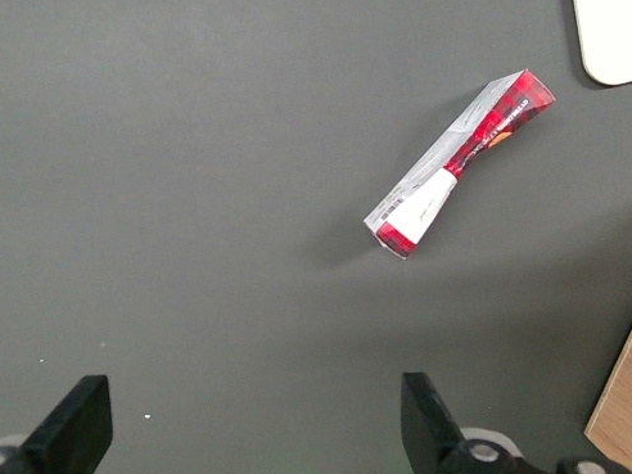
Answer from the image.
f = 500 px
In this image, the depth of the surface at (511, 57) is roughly 22 inches.
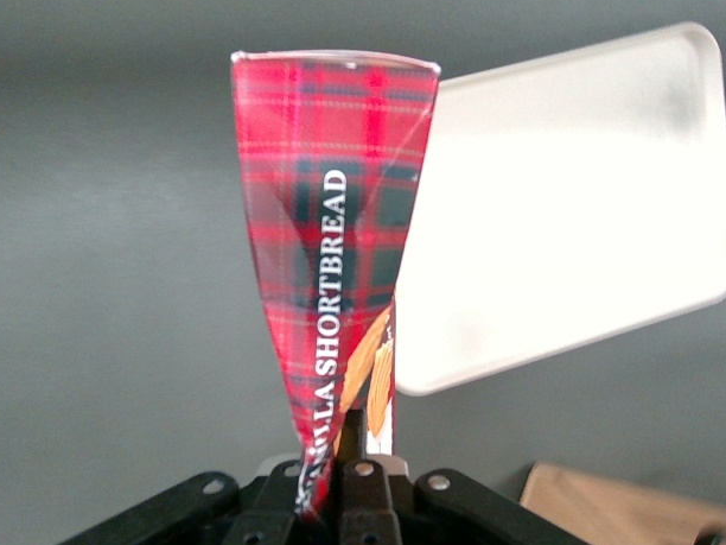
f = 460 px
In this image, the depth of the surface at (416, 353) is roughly 17 inches.
